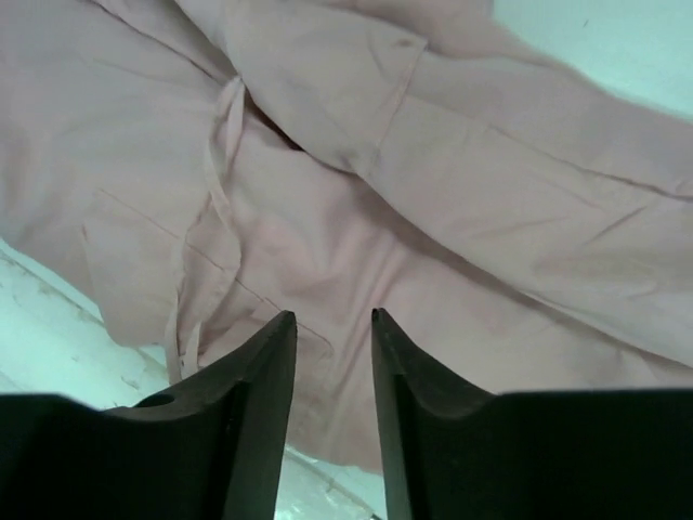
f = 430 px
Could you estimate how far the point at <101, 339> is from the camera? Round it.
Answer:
Approximately 14 inches
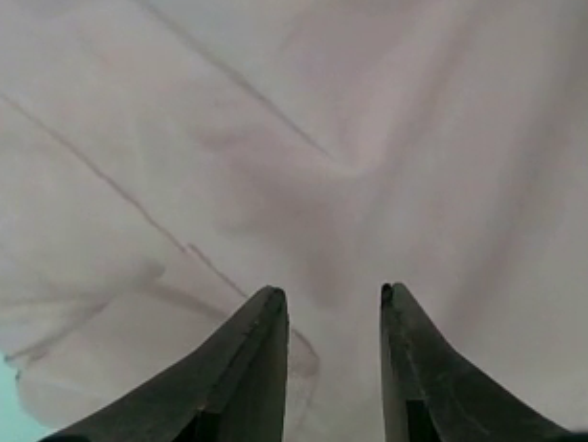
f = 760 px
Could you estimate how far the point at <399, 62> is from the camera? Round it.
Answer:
Approximately 9 inches
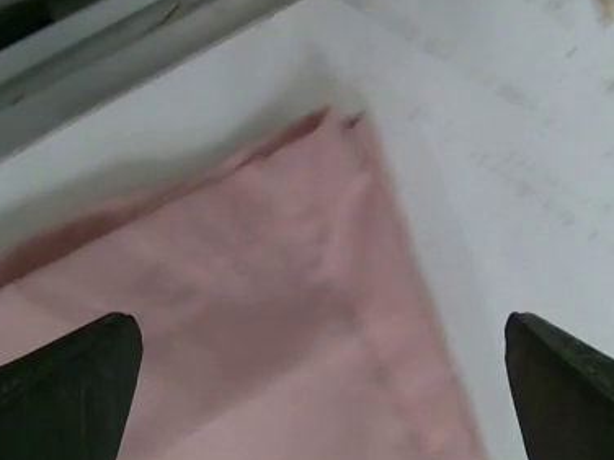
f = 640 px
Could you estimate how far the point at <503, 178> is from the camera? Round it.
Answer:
Approximately 11 inches
